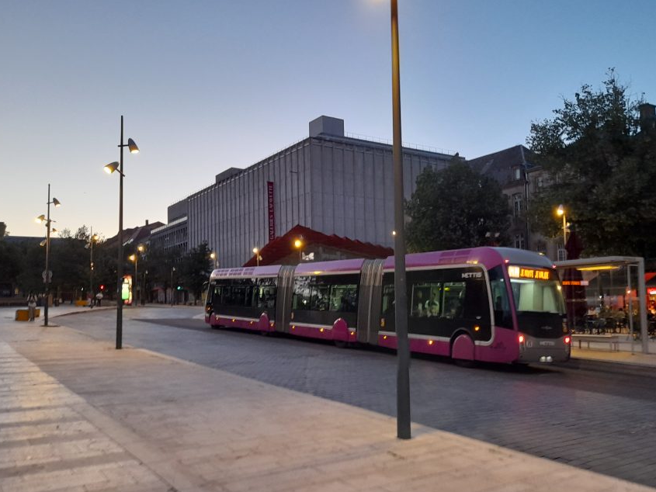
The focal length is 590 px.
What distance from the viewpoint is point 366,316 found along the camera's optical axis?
19960 millimetres

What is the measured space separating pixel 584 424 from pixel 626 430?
0.57 m

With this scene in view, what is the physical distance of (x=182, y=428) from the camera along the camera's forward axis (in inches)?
302

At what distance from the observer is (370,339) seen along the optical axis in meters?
19.6

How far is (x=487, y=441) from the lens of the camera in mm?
7235

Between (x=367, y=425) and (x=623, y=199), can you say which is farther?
(x=623, y=199)

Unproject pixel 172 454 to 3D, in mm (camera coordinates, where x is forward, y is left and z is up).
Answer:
(6378, 1667, -2244)

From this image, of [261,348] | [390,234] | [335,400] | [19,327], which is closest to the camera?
[335,400]

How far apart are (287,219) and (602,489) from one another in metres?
68.8

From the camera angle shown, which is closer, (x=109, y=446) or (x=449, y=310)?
(x=109, y=446)

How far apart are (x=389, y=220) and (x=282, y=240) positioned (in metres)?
20.2

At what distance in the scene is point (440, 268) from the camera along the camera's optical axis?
16674mm

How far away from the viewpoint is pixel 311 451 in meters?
6.41

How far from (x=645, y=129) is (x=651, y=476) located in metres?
24.1

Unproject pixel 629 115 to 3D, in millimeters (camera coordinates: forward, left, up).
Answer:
(26170, -13552, 5867)

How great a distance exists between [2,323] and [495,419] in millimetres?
37583

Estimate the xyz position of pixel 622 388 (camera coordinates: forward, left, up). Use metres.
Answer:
(11.95, -6.09, -2.95)

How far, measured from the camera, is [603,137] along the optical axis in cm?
2573

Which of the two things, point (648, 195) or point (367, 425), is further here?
point (648, 195)

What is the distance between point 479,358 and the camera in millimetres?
15013

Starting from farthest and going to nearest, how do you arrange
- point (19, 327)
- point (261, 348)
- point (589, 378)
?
point (19, 327)
point (261, 348)
point (589, 378)

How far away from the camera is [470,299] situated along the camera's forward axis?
1552cm

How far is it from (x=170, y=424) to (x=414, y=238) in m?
36.8
